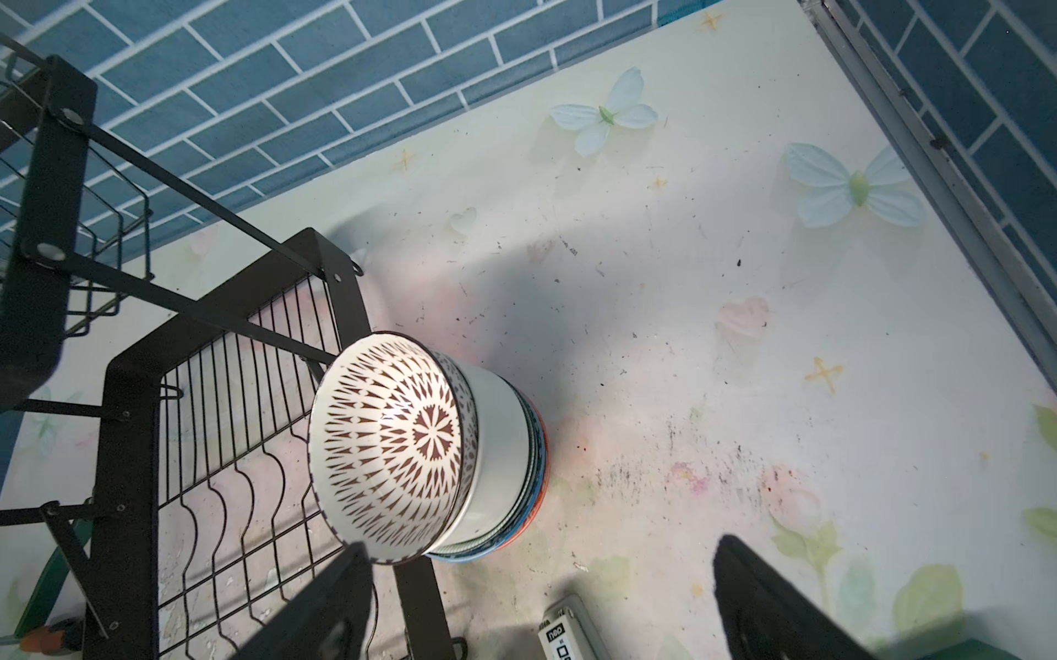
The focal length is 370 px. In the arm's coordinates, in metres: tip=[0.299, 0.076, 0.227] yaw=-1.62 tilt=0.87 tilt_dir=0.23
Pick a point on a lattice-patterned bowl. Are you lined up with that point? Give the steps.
Lattice-patterned bowl: at (394, 411)
Spot straight below the gripper: (621, 514)
Error right in the image: about -0.132 m
Error up in the image: about 0.064 m
Image right, in the arm's axes = (cos(yaw), sin(yaw)) = (cos(-1.62), sin(-1.62)) = (-0.049, -0.999)
Image up, in the arm's axes = (-sin(yaw), cos(yaw)) = (0.999, -0.049)
Move = error right * image right + error up * image up = -0.132 * (-0.049, -0.999) + 0.064 * (0.999, -0.049) = (0.070, 0.129) m
Goal = tip + move = (0.299, 0.076) + (0.070, 0.129) = (0.369, 0.205) m
Length of the move = sqrt(0.070^2 + 0.129^2) = 0.147 m
Lined up (within 0.02 m)? 0.147 >= 0.02, so no
